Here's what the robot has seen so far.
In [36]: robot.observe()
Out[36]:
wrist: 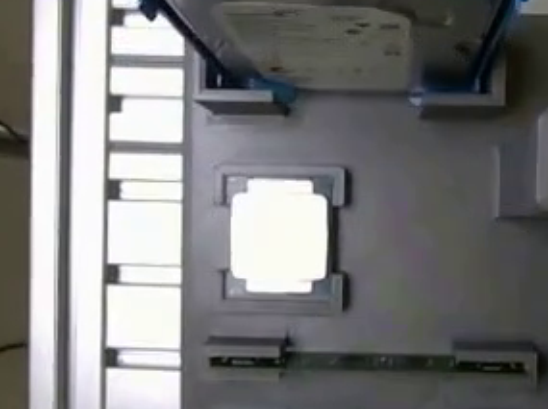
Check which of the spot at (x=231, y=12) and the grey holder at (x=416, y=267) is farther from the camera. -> The grey holder at (x=416, y=267)
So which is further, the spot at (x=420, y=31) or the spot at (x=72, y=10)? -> The spot at (x=72, y=10)
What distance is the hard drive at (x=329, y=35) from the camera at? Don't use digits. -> Twenty-five centimetres
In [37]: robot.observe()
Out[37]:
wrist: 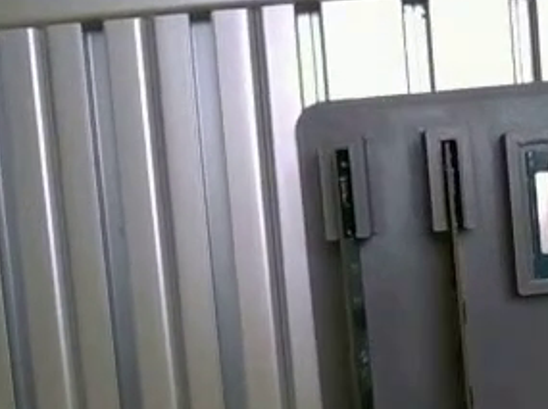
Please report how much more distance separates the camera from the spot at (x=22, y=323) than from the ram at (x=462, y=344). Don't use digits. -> Four centimetres
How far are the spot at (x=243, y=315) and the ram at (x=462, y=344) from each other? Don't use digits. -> Eight centimetres
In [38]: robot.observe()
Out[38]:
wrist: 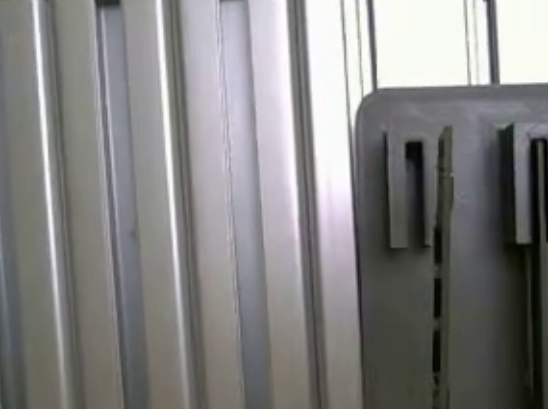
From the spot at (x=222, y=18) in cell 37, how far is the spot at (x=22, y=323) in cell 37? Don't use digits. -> Fourteen centimetres
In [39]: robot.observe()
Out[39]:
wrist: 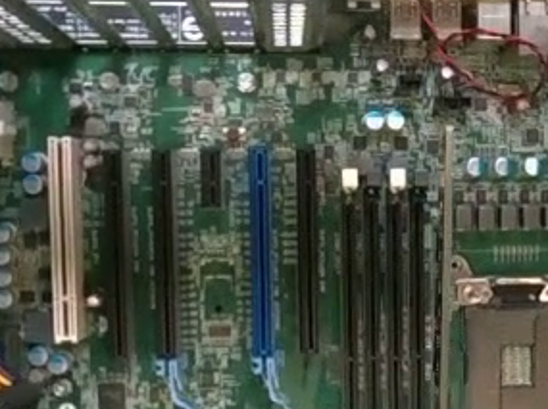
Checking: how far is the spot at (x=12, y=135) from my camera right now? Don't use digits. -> Thirty-four centimetres
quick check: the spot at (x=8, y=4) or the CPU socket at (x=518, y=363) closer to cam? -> The spot at (x=8, y=4)
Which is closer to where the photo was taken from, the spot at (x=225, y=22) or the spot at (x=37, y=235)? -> The spot at (x=225, y=22)
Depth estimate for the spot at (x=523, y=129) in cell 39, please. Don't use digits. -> Thirty-four centimetres
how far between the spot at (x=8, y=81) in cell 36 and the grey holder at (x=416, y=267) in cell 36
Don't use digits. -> One hundred nine centimetres
